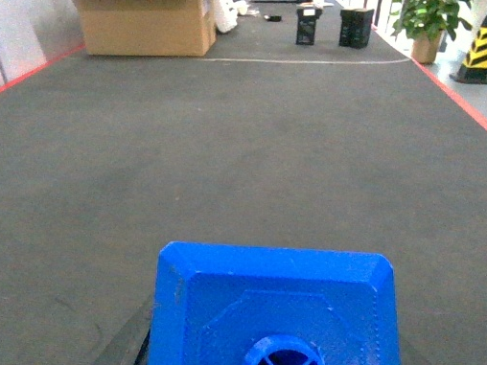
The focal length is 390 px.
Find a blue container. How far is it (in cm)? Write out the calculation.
Position in the image: (278, 338)
Edges: (150, 335), (397, 335)
Apparent size = 397 - 150 = 247 px
True size ~ 4.4 cm
Depth = focal length * true size / apparent size = 390 * 4.4 / 247 = 6.9 cm
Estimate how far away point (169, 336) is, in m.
0.067
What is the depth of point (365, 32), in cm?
145.8
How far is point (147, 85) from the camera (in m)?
1.134
